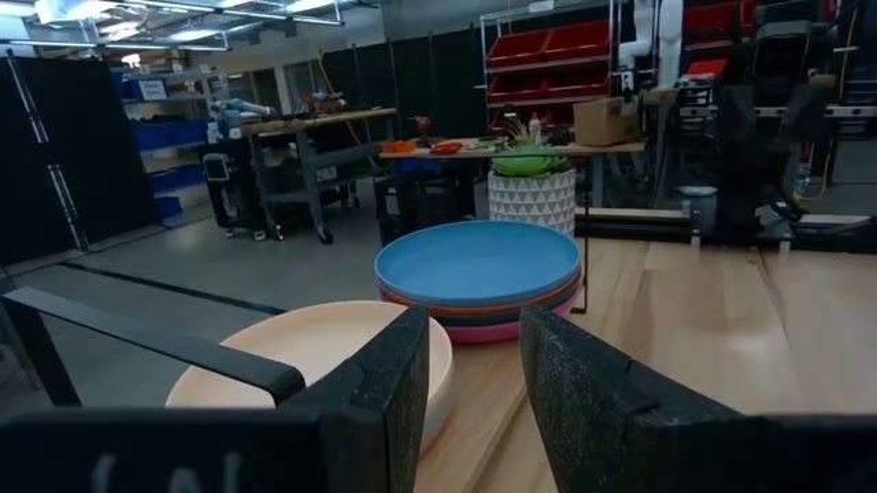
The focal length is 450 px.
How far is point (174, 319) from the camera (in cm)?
251.8
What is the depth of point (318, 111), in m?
3.901
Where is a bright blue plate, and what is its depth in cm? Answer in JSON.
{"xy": [473, 262], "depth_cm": 47.6}
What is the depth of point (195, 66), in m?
5.015
